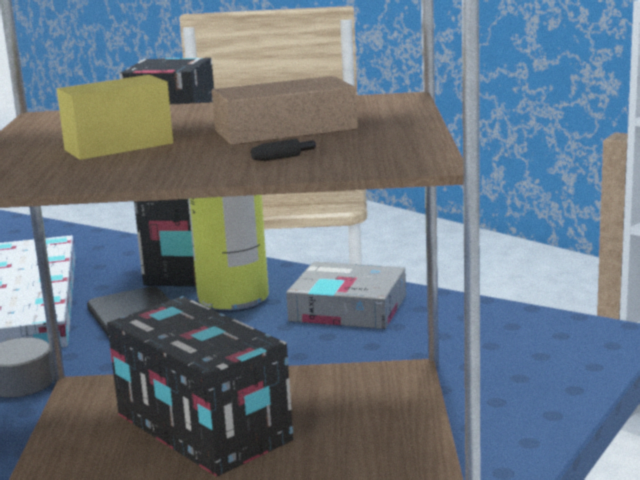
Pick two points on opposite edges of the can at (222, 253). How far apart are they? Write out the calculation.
Actual size ≈ 6.4 cm
Endpoints: (194, 256), (265, 251)
Apparent size = √((265 - 194)² + (256 - 251)²) = 71 px
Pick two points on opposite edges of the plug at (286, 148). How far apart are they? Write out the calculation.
Actual size ≈ 4.0 cm
Endpoints: (251, 154), (315, 144)
Apparent size = √((315 - 251)² + (154 - 144)²) = 65 px
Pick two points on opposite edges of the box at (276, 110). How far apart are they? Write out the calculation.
Actual size ≈ 9.1 cm
Endpoints: (214, 117), (356, 102)
Apparent size = √((356 - 214)² + (117 - 102)²) = 143 px
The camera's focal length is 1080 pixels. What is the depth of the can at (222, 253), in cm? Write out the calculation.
Distance from the camera = focal length · actual size / apparent size = 1080 · 6.4 / 71 = 97.4 cm
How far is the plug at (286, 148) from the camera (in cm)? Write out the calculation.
Distance from the camera = focal length · actual size / apparent size = 1080 · 4.0 / 65 = 66.5 cm
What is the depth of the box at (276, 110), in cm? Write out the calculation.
Distance from the camera = focal length · actual size / apparent size = 1080 · 9.1 / 143 = 68.7 cm
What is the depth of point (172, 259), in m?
1.042
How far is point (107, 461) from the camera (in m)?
0.734
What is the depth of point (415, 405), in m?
0.787
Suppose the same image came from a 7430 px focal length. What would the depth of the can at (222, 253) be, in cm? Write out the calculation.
Distance from the camera = focal length · actual size / apparent size = 7430 · 6.4 / 71 = 669.7 cm
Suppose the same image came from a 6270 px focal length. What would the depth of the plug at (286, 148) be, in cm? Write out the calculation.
Distance from the camera = focal length · actual size / apparent size = 6270 · 4.0 / 65 = 385.8 cm
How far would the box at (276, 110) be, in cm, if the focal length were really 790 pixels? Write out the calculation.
Distance from the camera = focal length · actual size / apparent size = 790 · 9.1 / 143 = 50.3 cm
